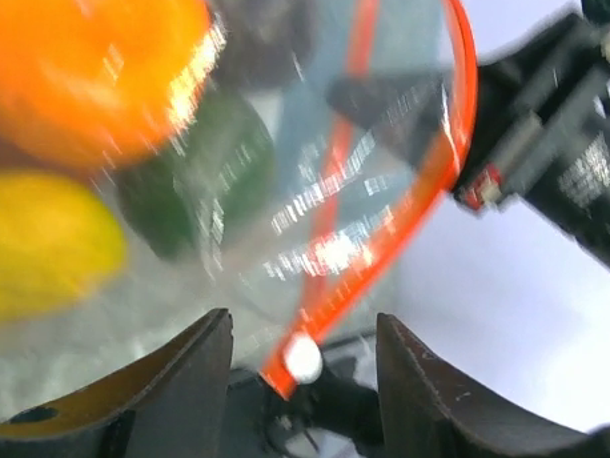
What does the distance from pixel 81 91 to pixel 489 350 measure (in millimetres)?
742

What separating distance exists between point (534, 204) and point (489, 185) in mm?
43

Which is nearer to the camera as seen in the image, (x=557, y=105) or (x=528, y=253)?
(x=557, y=105)

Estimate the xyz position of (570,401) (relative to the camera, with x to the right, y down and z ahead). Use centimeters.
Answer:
(37.8, 24.5, 70.9)

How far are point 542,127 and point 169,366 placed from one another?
0.203 metres

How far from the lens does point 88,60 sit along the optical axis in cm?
14.8

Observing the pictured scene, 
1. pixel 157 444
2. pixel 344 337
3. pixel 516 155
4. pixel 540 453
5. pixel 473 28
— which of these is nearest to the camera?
pixel 540 453

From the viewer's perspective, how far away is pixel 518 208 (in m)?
0.758

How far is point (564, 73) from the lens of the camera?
0.236 m

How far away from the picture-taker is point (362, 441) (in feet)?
1.668

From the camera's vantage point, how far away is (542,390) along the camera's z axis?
72.7 cm

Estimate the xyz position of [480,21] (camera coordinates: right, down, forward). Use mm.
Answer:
(268, -315, 800)

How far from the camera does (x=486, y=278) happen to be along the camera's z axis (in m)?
0.775

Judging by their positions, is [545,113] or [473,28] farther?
[473,28]

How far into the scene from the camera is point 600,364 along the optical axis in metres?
0.693

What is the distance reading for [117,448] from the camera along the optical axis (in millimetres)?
67

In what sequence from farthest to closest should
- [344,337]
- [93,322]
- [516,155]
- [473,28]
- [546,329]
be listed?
[473,28] → [546,329] → [344,337] → [93,322] → [516,155]

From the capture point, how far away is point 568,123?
229 mm

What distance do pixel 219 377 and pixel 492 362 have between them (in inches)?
28.63

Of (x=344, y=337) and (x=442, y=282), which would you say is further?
(x=442, y=282)

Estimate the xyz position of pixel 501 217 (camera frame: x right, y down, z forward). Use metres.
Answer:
(0.294, -0.017, 0.770)

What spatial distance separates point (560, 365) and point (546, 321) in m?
0.065

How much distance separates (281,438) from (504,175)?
15.18 inches
